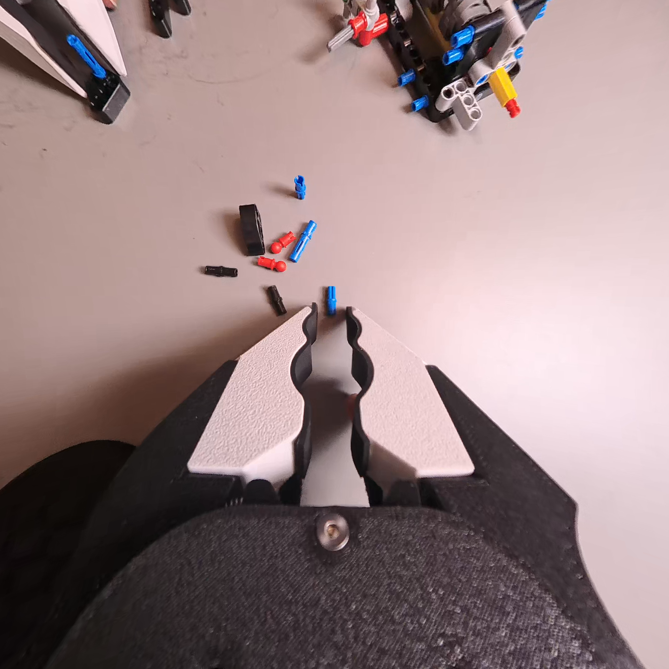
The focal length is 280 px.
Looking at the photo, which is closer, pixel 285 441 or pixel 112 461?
pixel 285 441

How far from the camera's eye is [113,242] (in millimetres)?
152

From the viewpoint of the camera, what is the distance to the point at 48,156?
152 mm

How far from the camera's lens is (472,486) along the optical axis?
0.060m

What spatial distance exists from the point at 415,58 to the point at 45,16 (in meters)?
0.196

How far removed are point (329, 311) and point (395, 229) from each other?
0.061 meters

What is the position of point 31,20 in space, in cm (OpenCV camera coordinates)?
(-13.9, -14.4, 12.9)

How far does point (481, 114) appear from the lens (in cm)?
14.9

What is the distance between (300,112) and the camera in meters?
0.160

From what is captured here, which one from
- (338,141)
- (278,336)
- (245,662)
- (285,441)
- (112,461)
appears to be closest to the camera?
(245,662)

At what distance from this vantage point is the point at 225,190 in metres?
0.156

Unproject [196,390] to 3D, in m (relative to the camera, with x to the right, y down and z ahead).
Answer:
(-0.041, 0.017, 0.083)

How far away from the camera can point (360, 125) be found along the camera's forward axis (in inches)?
6.35

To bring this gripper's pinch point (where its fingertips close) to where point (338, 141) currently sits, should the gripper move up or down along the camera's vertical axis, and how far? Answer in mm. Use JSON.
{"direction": "up", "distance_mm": 96}

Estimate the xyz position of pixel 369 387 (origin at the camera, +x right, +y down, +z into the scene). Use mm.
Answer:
(11, 16, 85)

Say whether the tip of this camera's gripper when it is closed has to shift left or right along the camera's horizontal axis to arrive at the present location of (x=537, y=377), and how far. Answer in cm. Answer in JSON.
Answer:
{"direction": "right", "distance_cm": 11.7}

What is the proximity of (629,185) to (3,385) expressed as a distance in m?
0.369

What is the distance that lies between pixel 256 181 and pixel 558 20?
0.207 m

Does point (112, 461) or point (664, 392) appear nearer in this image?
point (112, 461)

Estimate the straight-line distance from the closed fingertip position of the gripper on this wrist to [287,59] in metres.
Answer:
0.145

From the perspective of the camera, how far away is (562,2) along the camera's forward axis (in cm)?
16.9

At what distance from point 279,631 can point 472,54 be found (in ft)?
0.706

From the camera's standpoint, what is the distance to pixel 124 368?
0.151m

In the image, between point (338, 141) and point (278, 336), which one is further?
point (338, 141)

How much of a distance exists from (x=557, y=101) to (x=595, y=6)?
0.065m

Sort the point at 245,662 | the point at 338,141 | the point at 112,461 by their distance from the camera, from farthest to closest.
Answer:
the point at 338,141, the point at 112,461, the point at 245,662

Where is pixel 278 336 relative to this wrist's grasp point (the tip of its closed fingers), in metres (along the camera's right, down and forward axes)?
(-0.021, 0.015, -0.045)
